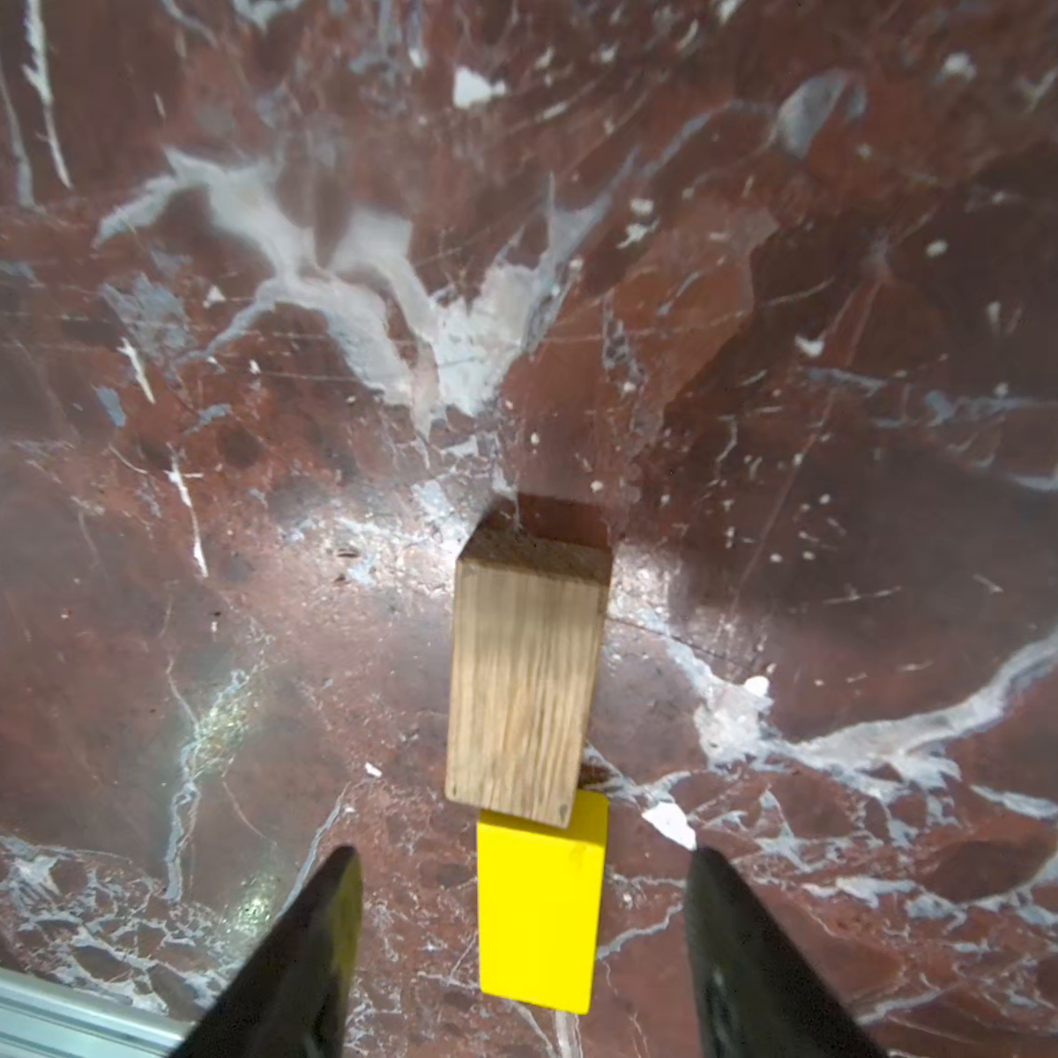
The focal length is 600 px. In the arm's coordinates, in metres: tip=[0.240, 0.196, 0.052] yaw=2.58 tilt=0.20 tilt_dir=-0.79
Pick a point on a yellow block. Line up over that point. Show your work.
Yellow block: at (540, 907)
Spot straight below the gripper: (555, 727)
Gap right in the image: about -0.001 m
Gap up in the image: about -0.053 m
Image right, in the arm's axes = (cos(yaw), sin(yaw)) = (cos(2.58), sin(2.58)) = (-0.846, 0.533)
Image up, in the arm's axes = (-sin(yaw), cos(yaw)) = (-0.533, -0.846)
Move = gap right * image right + gap up * image up = -0.001 * (-0.846, 0.533) + (-0.053) * (-0.533, -0.846) = (0.029, 0.044) m
New position = tip + move = (0.240, 0.196) + (0.029, 0.044) = (0.269, 0.240) m
Length of the move = sqrt(0.029^2 + 0.044^2) = 0.053 m
Lined up before the move (within 0.02 m)? 0.053 >= 0.02, so no
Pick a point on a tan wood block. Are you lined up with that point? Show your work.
Tan wood block: at (529, 677)
Spot straight below the gripper: (555, 727)
Gap right in the image: about -0.006 m
Gap up in the image: about 0.011 m
Image right, in the arm's axes = (cos(yaw), sin(yaw)) = (cos(2.58), sin(2.58)) = (-0.846, 0.533)
Image up, in the arm's axes = (-sin(yaw), cos(yaw)) = (-0.533, -0.846)
Move = gap right * image right + gap up * image up = -0.006 * (-0.846, 0.533) + 0.011 * (-0.533, -0.846) = (-0.001, -0.013) m
New position = tip + move = (0.240, 0.196) + (-0.001, -0.013) = (0.239, 0.183) m
Length of the move = sqrt((-0.001)^2 + (-0.013)^2) = 0.013 m
Lined up (within 0.02 m)? 0.013 < 0.02, so yes
